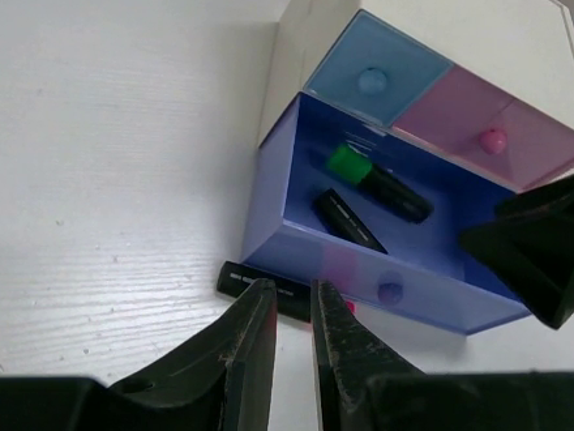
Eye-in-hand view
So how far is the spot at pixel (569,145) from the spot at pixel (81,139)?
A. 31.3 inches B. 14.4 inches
B
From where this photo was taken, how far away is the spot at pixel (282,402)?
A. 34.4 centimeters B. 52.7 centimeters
A
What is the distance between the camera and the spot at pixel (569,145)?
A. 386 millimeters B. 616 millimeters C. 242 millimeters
A
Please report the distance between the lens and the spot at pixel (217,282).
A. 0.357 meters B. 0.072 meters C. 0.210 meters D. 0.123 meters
A
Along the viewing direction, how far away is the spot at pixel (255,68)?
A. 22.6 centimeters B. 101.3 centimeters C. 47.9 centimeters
C
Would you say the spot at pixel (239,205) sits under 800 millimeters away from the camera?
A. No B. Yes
B
